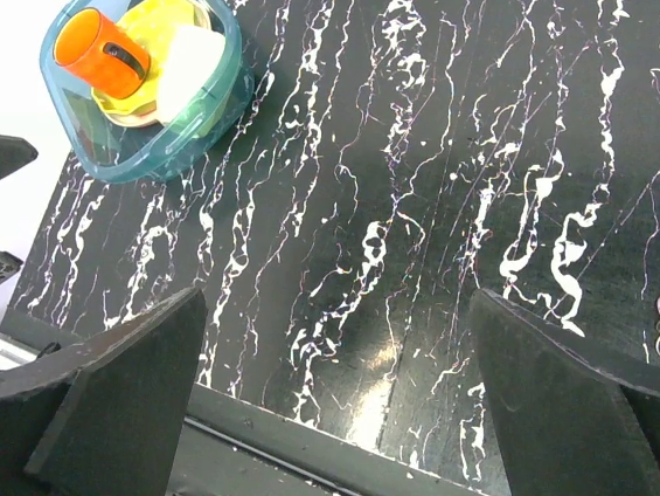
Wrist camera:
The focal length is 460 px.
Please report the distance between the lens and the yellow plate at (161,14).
Relative to the camera, the yellow plate at (161,14) sits at a depth of 25.8 in.
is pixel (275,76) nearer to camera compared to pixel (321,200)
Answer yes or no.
no
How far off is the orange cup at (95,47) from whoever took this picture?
Relative to the camera, the orange cup at (95,47) sits at a depth of 22.1 in.
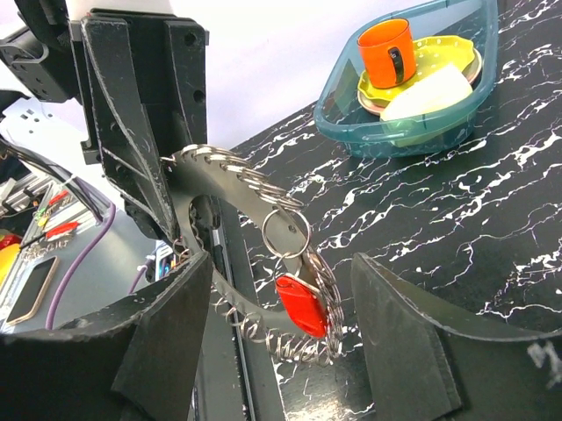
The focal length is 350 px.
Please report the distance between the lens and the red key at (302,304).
Relative to the camera, the red key at (302,304) sits at a depth of 6.6 in.
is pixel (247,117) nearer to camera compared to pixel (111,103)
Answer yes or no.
no
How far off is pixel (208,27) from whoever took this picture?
Relative to the camera, pixel (208,27) sits at a depth of 25.4 in.
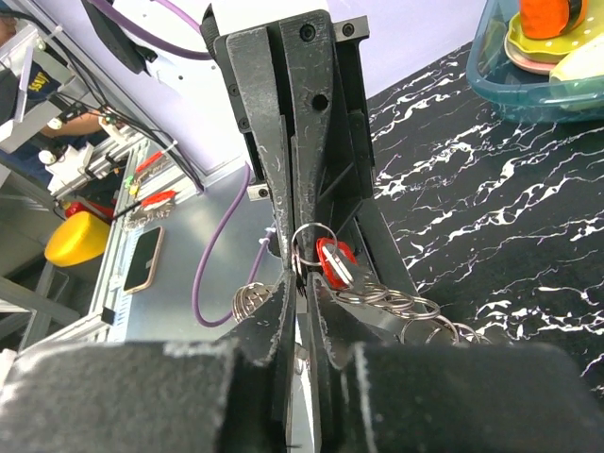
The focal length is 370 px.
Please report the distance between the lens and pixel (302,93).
Relative to the camera, pixel (302,93) sits at a depth of 6.6 in.
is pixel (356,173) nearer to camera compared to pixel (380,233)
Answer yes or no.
yes
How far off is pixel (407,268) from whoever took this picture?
Relative to the camera, pixel (407,268) sits at a depth of 18.8 in.
